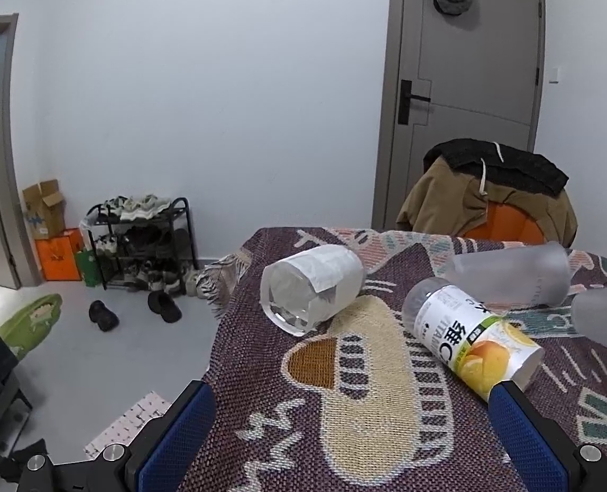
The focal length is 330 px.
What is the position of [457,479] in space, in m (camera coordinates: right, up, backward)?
(0.097, -0.152, -0.154)

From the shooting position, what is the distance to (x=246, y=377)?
229 mm

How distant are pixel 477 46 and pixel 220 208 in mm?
1632

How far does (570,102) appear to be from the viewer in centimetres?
106.6

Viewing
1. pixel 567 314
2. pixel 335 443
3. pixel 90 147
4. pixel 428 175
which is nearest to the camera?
pixel 335 443

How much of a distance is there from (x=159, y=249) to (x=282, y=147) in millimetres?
830

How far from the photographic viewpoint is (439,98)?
143.2 centimetres

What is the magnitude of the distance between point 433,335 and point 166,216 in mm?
1617

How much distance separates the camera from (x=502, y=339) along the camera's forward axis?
0.658 ft

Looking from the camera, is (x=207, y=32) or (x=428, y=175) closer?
(x=428, y=175)

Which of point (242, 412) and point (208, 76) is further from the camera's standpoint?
point (208, 76)

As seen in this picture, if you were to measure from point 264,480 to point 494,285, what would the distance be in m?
0.316

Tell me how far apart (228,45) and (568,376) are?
5.836 feet

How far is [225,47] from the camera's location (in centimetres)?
141.0

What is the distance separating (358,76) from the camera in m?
1.434

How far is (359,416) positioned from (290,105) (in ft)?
5.094

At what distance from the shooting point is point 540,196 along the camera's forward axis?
84.7 cm

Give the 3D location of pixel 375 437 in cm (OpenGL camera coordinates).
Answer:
(4.8, -13.4, -19.6)

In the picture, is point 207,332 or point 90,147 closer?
point 207,332

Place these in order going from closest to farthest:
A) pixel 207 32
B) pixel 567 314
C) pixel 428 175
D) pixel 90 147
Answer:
1. pixel 567 314
2. pixel 428 175
3. pixel 207 32
4. pixel 90 147

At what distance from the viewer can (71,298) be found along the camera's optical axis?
1.717 metres

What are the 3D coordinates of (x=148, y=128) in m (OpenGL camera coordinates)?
(-0.876, 0.675, -1.596)

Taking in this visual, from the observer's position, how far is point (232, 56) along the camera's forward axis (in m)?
1.427
